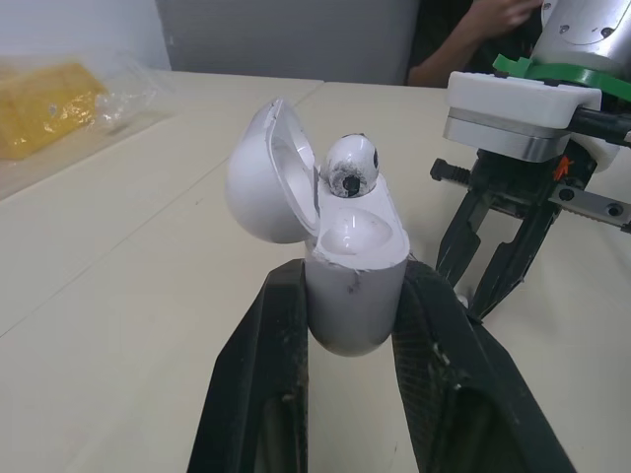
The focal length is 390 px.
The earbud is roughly 12 mm across.
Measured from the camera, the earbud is 84 mm away.
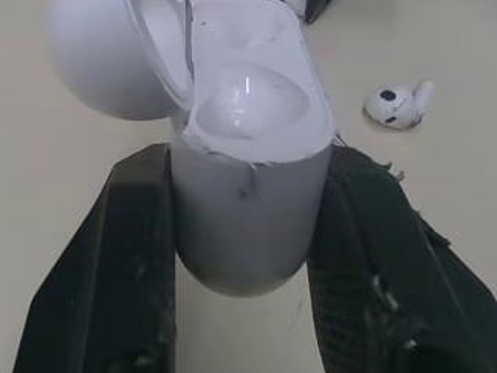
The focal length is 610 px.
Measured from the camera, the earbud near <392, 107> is 221 mm away.
